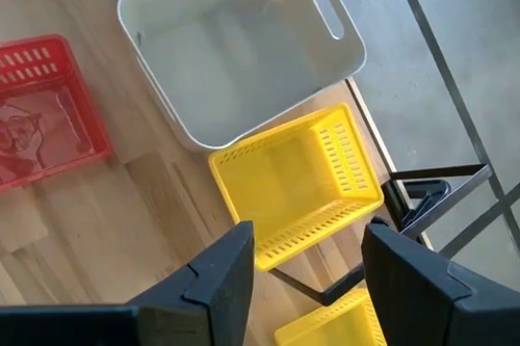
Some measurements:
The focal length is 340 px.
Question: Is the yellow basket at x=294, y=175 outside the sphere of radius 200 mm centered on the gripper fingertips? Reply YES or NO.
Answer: YES

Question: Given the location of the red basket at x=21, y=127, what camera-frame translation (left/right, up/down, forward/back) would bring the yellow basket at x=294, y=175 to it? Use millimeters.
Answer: left: 267 mm, then up: 45 mm, then back: 89 mm

